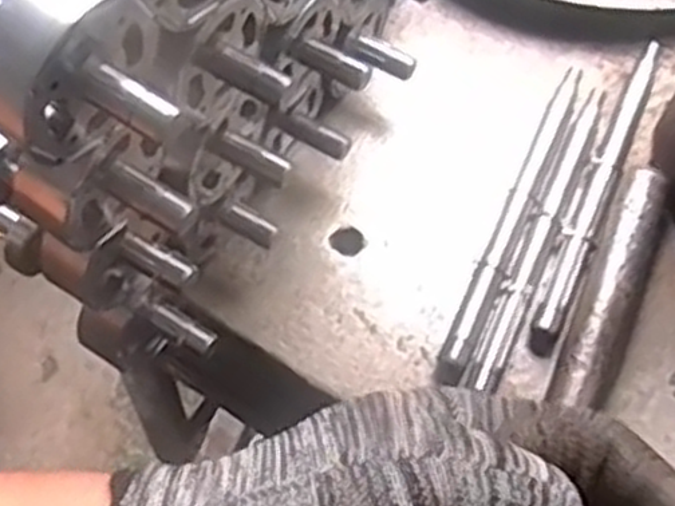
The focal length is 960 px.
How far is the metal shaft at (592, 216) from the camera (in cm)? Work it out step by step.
Edge pixels: (653, 40), (535, 355)
Real span ≈ 15.2 cm
Span in pixels = √((653 - 535)² + (355 - 40)²) = 336 px
Distance from the camera = focal length × real span / span in pixels = 960 × 15.2 / 336 = 43.4 cm
